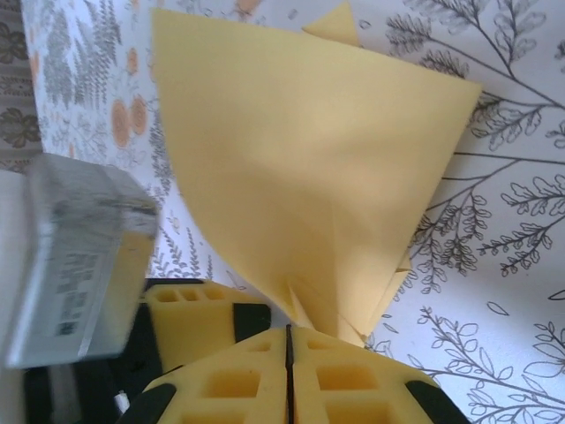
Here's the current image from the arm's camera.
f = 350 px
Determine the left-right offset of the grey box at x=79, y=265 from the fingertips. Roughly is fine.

left by 5 cm

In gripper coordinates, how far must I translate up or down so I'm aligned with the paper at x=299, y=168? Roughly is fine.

up by 3 cm

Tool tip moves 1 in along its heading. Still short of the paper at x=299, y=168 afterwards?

yes

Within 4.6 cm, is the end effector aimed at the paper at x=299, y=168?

yes

